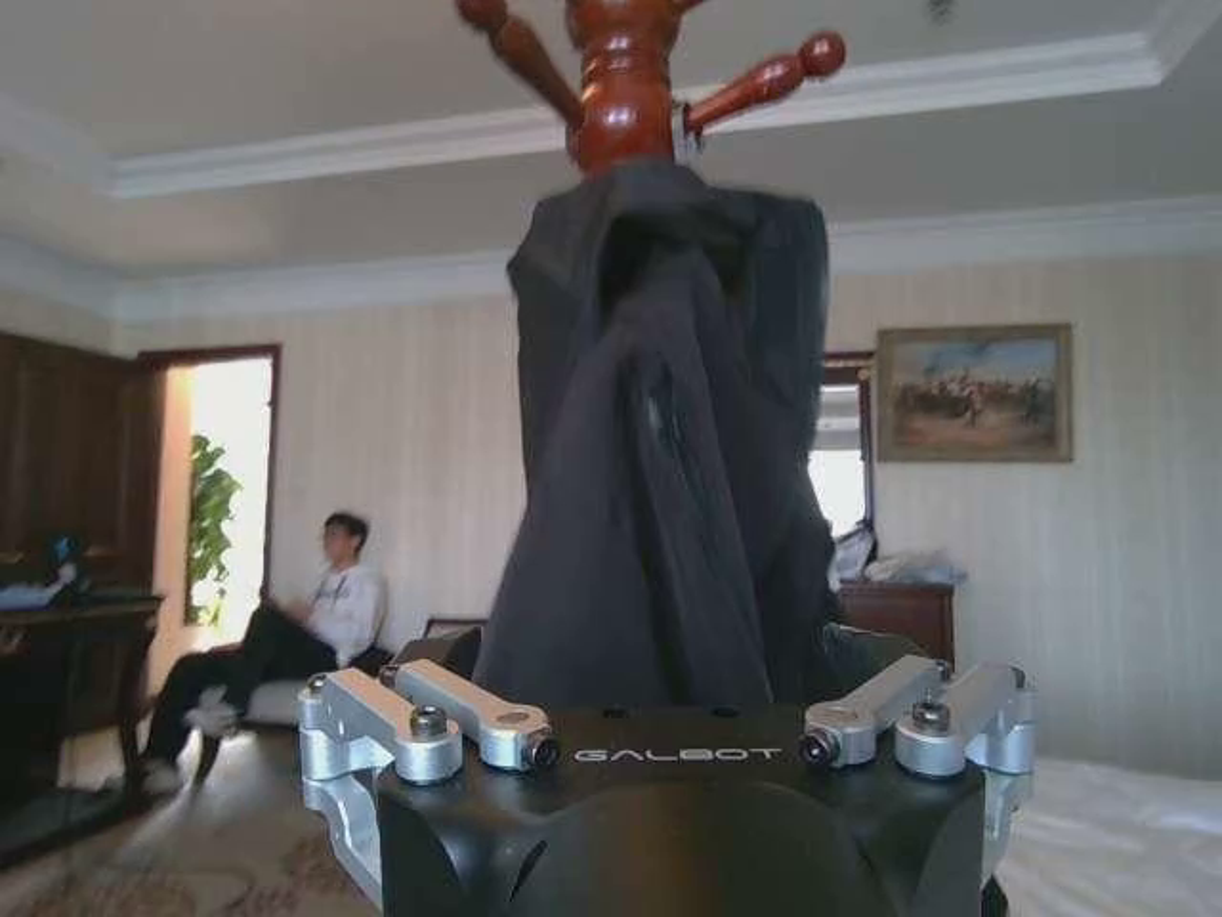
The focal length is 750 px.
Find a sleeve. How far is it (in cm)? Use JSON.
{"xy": [350, 621], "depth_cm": 374.8}
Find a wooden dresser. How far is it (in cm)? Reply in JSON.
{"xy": [919, 612], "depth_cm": 288.5}
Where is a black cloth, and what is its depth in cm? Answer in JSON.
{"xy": [663, 581], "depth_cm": 27.5}
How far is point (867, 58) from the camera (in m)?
2.48
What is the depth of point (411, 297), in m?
4.02
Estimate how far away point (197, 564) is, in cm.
437.7
